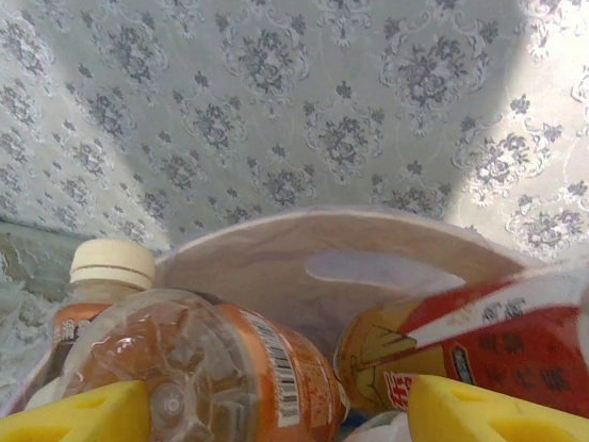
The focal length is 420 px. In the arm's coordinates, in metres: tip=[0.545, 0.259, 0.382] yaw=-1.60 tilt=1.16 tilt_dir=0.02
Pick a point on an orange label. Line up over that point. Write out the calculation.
Orange label: at (314, 382)
Where the gripper would land: (286, 419)
Gap right in the picture ≈ 0.007 m
Gap up in the picture ≈ 0.016 m
Picture right, in the arm's axes = (cos(yaw), sin(yaw)) = (cos(-1.60), sin(-1.60)) = (-0.029, -1.000)
Picture up, in the arm's axes = (-sin(yaw), cos(yaw)) = (1.000, -0.029)
Move = gap right × picture right + gap up × picture up = 0.007 × (-0.029, -1.000) + 0.016 × (1.000, -0.029) = (0.016, -0.007) m
New position = tip + move = (0.545, 0.259) + (0.016, -0.007) = (0.561, 0.252) m
Distance to move = √(0.016² + (-0.007)²) = 0.017 m
Lined up before the move (within 0.02 m)? 0.017 < 0.02, so yes
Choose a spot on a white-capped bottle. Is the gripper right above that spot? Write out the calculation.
White-capped bottle: at (109, 267)
Where the gripper would land: (286, 419)
Gap right in the picture ≈ -0.066 m
Gap up in the picture ≈ 0.060 m
Picture right, in the arm's axes = (cos(yaw), sin(yaw)) = (cos(-1.60), sin(-1.60)) = (-0.029, -1.000)
Picture up, in the arm's axes = (-sin(yaw), cos(yaw)) = (1.000, -0.029)
Move = gap right × picture right + gap up × picture up = -0.066 × (-0.029, -1.000) + 0.060 × (1.000, -0.029) = (0.062, 0.064) m
New position = tip + move = (0.545, 0.259) + (0.062, 0.064) = (0.607, 0.323) m
Distance to move = √(0.062² + 0.064²) = 0.089 m
Lined up (within 0.02 m)? 0.089 ≥ 0.02, so no
